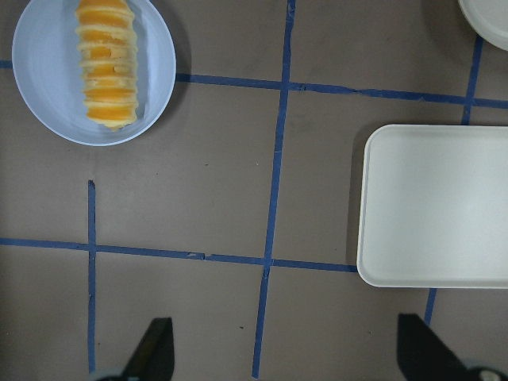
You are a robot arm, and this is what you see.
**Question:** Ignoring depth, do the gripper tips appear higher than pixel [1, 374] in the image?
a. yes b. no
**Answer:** a

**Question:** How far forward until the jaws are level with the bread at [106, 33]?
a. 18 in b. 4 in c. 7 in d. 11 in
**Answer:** d

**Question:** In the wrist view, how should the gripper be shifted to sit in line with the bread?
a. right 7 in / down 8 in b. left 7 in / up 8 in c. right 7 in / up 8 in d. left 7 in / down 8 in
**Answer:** b

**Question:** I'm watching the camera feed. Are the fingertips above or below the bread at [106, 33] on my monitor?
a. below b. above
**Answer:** a

